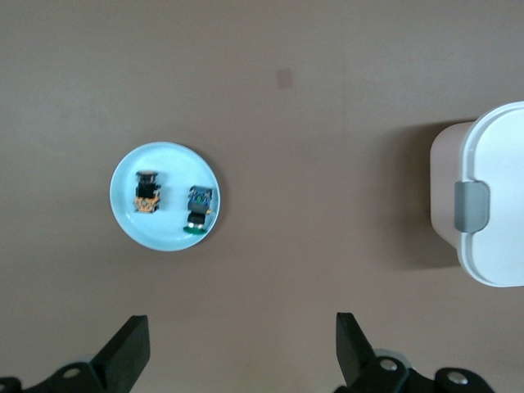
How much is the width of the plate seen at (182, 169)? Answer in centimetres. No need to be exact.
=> 18 cm
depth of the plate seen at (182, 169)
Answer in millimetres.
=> 534 mm
